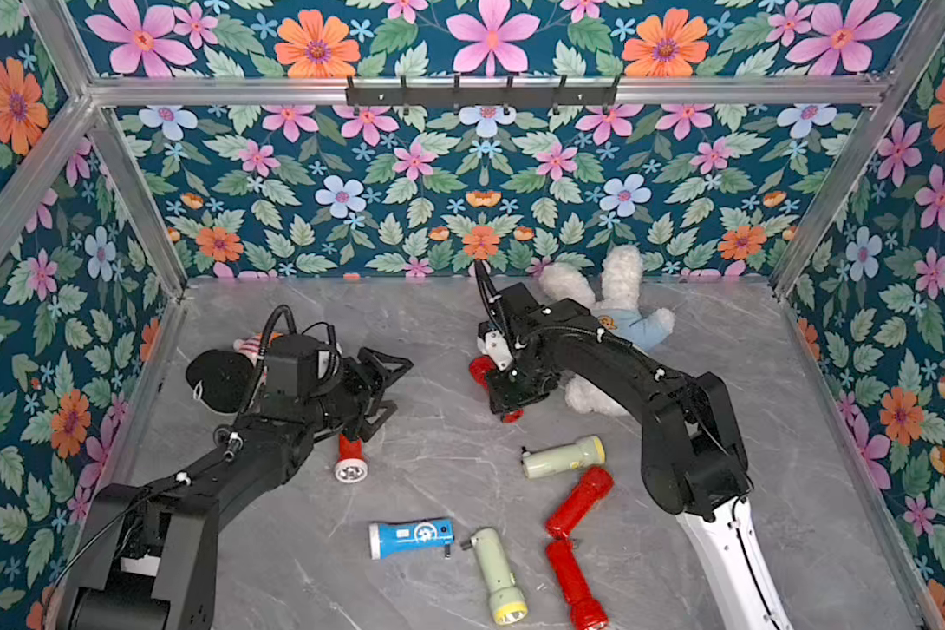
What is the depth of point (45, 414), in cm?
90.0
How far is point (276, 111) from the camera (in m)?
0.992
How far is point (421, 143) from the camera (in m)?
1.036
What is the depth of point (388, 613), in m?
0.844
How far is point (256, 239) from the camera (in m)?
1.187
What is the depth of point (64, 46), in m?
0.879
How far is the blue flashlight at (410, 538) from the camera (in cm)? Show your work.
Actual size ≈ 12.0 cm
Edges: (367, 538), (453, 538)
Apparent size = 453 − 367 = 86 px
Focal length ≈ 630 px
Depth = focal length × actual size ÷ apparent size = 630 × 12.0 ÷ 86 = 87.9 cm
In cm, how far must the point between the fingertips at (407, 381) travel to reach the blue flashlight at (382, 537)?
21.5
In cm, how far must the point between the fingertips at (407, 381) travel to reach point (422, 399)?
16.0
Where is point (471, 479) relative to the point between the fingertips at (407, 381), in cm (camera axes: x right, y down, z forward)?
9.4, 15.4, 6.6
